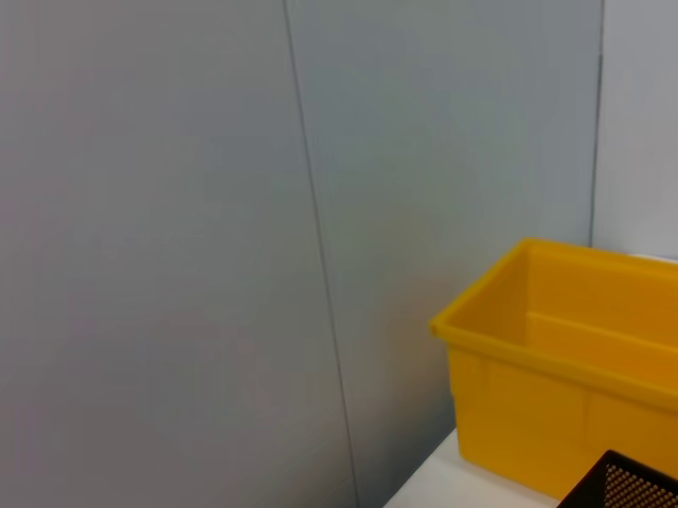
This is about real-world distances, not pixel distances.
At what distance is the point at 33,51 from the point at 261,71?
116 millimetres

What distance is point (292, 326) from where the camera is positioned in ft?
1.298

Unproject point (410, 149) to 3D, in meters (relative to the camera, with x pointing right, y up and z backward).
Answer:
(0.054, 0.073, -0.444)

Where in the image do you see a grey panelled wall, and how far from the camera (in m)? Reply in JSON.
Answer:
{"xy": [160, 212], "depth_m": 0.309}

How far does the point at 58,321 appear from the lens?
0.932 ft

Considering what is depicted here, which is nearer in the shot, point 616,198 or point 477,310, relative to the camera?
point 477,310

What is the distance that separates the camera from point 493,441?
0.422 m

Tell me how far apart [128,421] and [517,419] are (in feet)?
0.745

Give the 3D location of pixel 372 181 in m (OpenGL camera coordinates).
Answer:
(0.027, 0.049, -0.421)

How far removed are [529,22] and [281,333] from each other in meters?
0.333

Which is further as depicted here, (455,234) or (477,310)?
(455,234)

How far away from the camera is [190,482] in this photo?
1.187ft

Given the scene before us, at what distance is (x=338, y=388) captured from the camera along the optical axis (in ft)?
1.457

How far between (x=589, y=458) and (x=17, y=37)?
360mm

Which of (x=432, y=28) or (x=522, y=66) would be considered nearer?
(x=432, y=28)

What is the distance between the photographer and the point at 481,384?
0.400 metres

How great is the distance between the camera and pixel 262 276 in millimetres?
367

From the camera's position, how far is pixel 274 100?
1.133 feet
